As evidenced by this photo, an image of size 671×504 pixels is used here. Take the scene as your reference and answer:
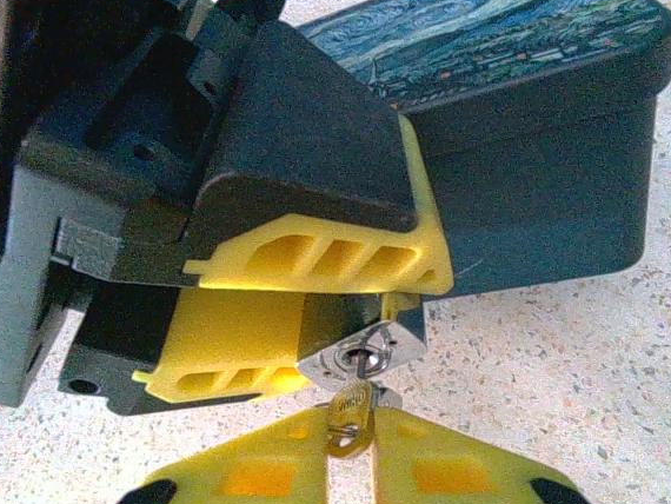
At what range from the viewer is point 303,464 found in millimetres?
67

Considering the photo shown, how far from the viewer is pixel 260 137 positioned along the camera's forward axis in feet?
0.224

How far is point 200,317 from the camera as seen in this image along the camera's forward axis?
10.4cm

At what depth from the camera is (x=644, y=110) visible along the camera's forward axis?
4.38 inches

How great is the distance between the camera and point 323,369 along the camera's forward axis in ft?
0.356

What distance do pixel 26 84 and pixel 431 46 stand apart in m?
0.110

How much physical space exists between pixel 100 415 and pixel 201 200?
0.801ft

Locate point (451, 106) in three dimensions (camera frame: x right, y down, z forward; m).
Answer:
(0.028, -0.035, 0.111)

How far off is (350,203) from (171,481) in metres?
0.048

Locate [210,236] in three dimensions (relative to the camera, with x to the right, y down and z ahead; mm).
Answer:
(-18, -2, 67)

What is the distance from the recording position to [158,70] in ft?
0.255

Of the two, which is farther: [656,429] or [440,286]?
[656,429]

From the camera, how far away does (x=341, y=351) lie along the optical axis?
0.342 feet

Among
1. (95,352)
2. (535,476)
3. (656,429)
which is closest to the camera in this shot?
(535,476)

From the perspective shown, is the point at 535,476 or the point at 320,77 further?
the point at 320,77

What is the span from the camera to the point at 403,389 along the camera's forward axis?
198mm

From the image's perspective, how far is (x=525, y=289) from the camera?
7.77 inches

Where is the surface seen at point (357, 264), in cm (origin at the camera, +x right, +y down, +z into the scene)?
(0.4, 0.2, 8.6)

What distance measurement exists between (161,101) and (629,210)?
0.125m

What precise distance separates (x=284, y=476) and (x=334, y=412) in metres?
0.023

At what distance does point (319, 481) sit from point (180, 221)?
0.041 m

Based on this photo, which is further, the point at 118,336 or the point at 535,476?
the point at 118,336

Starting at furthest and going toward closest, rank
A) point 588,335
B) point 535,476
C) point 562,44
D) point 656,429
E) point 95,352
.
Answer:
point 588,335 → point 656,429 → point 562,44 → point 95,352 → point 535,476
